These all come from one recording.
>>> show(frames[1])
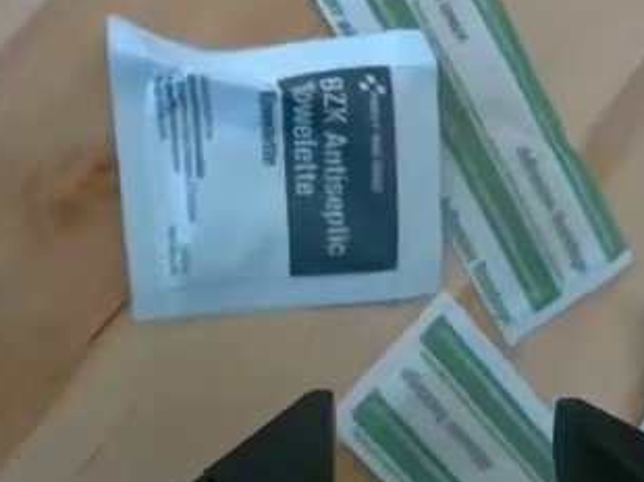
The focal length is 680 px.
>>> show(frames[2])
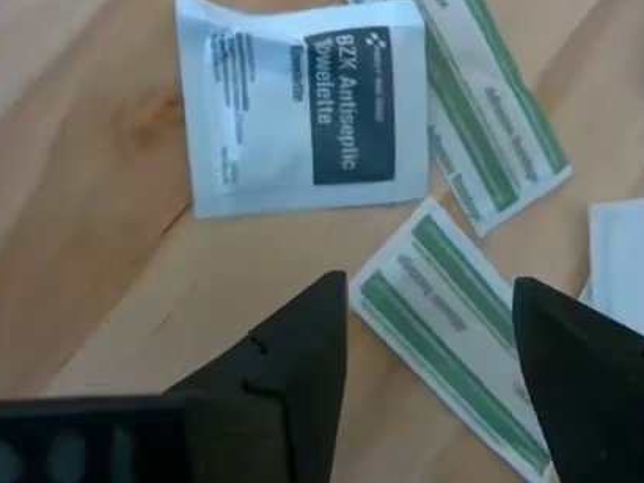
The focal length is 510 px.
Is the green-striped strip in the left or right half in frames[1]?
Right
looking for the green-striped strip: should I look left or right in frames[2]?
Right
